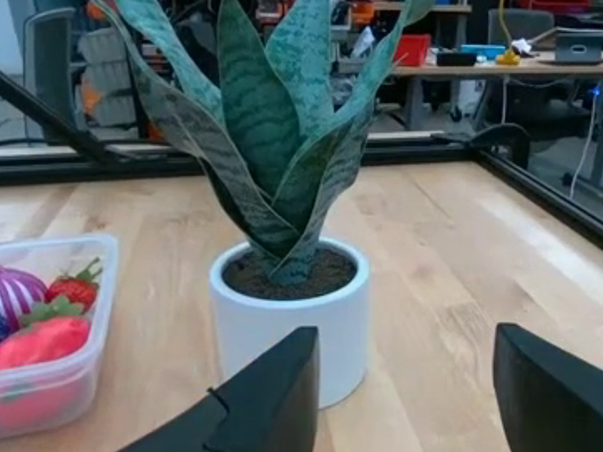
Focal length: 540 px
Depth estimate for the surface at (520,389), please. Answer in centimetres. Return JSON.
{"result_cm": 9}
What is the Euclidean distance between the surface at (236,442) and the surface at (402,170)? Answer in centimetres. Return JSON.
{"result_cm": 71}
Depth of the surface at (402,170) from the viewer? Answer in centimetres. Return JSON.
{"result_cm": 75}
